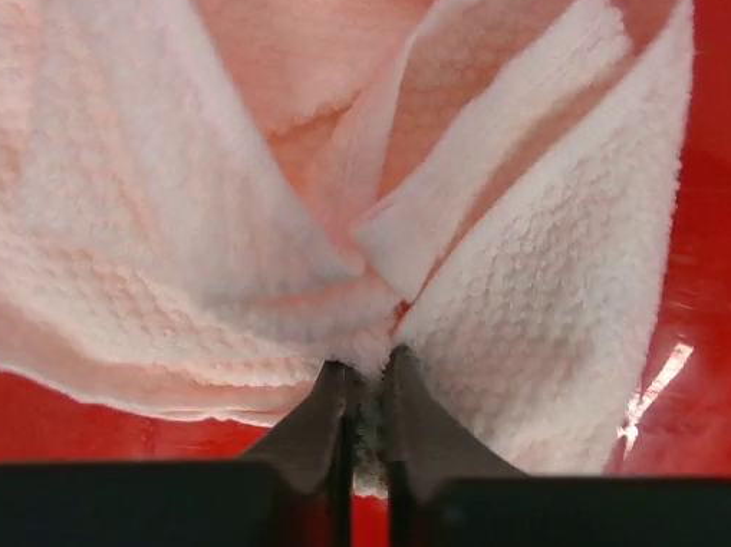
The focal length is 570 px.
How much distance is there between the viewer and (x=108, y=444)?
182 mm

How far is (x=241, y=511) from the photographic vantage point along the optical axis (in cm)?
3.2

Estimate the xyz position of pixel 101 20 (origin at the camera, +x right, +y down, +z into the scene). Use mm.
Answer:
(-58, -56, 126)

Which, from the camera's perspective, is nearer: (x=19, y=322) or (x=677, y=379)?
(x=19, y=322)

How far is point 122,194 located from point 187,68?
0.109 feet

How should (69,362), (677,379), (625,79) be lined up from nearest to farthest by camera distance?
(625,79), (69,362), (677,379)

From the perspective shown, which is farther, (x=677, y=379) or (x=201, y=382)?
(x=677, y=379)

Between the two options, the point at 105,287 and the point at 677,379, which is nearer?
the point at 105,287

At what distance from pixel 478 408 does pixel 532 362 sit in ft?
0.054

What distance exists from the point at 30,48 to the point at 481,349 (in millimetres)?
127

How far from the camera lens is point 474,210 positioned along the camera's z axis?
0.130 metres

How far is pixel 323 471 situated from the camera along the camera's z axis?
2.79 inches

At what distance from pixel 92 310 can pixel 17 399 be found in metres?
0.061

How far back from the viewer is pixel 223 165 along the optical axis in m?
0.132

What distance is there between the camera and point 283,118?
14.1 cm

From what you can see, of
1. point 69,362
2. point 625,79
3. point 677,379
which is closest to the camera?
point 625,79

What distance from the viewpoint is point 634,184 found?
0.426ft

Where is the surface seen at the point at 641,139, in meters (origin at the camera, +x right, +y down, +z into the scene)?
(0.064, -0.031, 0.129)

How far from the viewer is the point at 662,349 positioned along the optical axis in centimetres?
17.4

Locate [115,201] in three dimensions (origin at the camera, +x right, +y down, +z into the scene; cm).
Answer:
(-5.9, -1.7, 13.5)

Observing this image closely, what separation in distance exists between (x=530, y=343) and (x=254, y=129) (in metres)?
0.081

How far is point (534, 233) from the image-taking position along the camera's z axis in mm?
129
